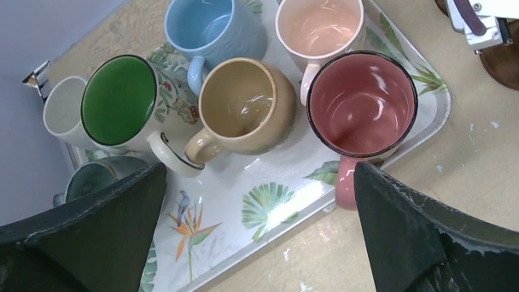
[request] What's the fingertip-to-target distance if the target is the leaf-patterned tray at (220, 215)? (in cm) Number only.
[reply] 28.1
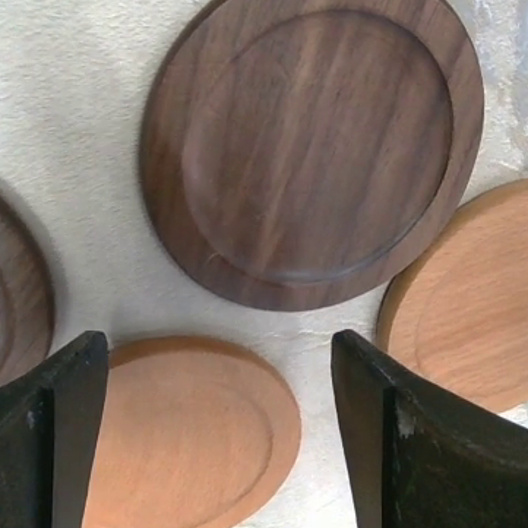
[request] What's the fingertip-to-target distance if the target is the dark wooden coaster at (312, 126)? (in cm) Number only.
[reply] 5.8
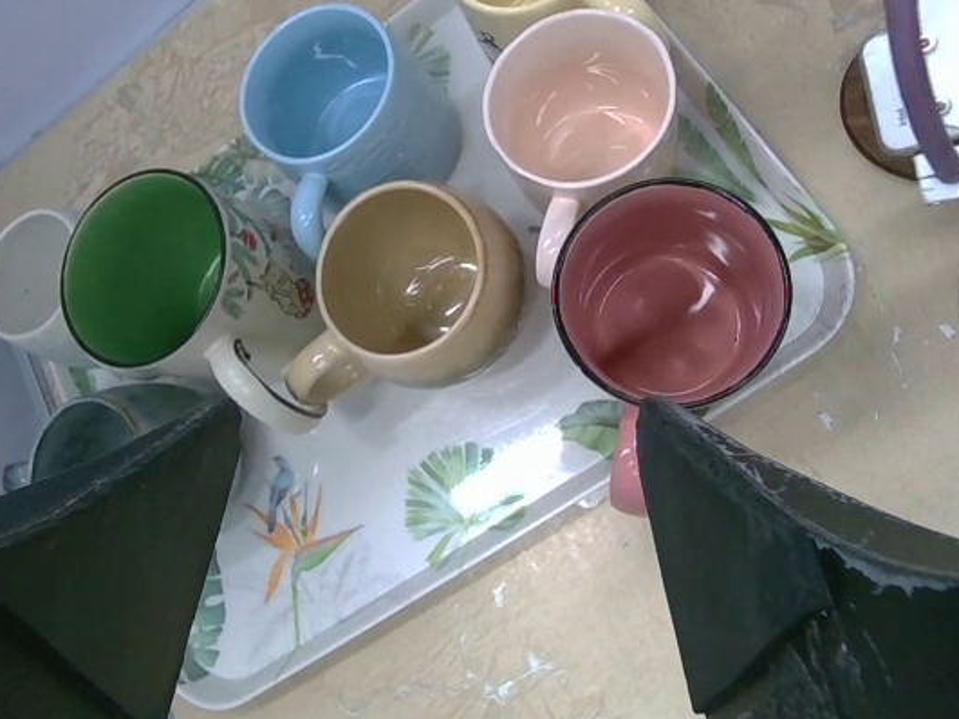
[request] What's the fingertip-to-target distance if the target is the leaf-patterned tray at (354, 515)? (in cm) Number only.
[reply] 28.3
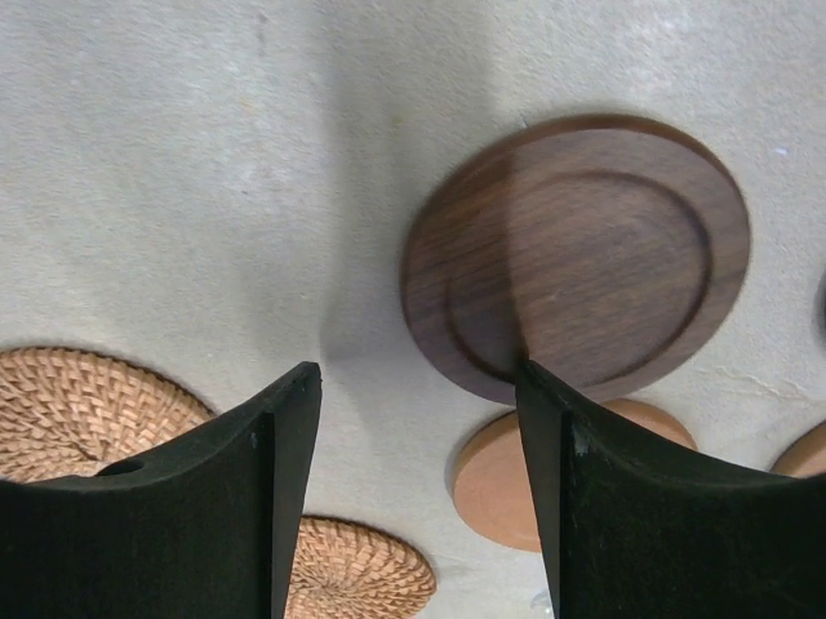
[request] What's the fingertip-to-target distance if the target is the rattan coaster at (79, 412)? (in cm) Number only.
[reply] 11.6
